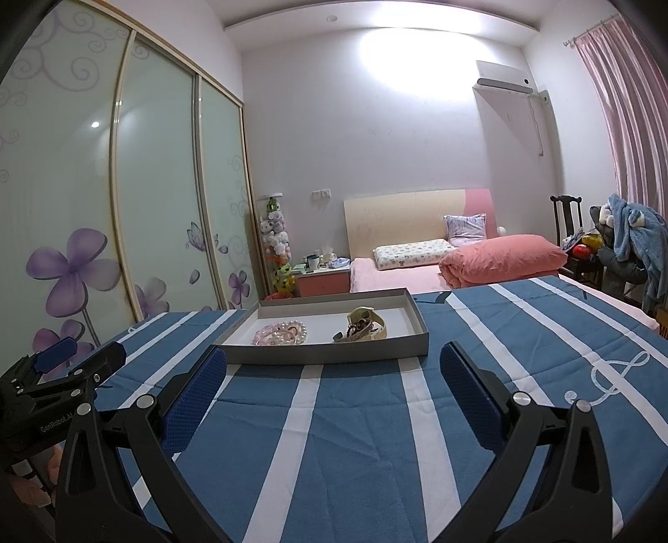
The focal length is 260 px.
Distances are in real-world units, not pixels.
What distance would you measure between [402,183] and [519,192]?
1336mm

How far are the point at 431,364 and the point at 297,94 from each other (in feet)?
8.854

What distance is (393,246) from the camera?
7.240 ft

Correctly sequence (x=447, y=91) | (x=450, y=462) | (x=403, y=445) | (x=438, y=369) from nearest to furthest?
(x=450, y=462) → (x=403, y=445) → (x=438, y=369) → (x=447, y=91)

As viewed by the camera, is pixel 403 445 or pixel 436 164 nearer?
pixel 403 445

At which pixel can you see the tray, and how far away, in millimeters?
[326, 356], 341 millimeters

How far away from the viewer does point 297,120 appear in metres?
2.214

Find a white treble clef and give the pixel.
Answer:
(606,378)

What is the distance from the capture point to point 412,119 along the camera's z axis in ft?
6.924

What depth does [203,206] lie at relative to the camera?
1567 millimetres

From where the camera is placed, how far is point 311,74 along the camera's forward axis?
2.085m

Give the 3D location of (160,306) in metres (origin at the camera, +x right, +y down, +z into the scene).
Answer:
(-0.894, 0.182, 1.110)

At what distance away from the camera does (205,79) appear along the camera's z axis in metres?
1.446

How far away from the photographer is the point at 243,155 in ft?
7.354

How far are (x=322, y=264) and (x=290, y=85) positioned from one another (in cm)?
188.6

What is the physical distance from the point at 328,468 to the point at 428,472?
0.085 meters

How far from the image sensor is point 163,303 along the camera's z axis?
1.133 m

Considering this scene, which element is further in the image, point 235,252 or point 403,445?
point 235,252

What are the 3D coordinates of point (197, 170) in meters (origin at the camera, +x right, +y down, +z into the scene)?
(-0.938, -0.693, 1.505)
